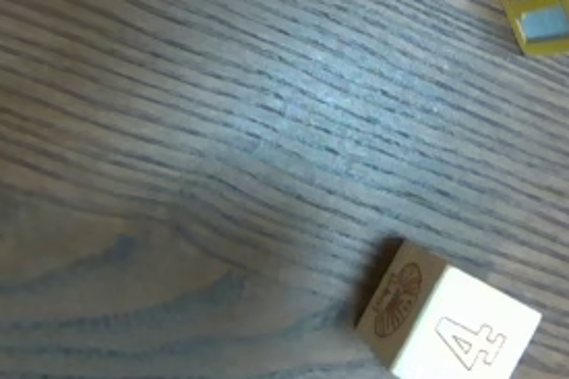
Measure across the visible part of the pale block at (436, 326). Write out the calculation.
Real size ≈ 3.9 cm
Opposite edges: (375, 292), (514, 370)
Apparent size = √((514 - 375)² + (370 - 292)²) = 159 px
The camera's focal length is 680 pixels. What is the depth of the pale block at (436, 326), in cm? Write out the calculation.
Depth = focal length × real size / apparent size = 680 × 3.9 / 159 = 16.7 cm
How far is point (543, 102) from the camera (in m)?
0.194
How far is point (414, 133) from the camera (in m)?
0.189
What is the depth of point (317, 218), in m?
0.187
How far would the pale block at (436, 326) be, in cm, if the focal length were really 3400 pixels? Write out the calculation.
Depth = focal length × real size / apparent size = 3400 × 3.9 / 159 = 83.4 cm
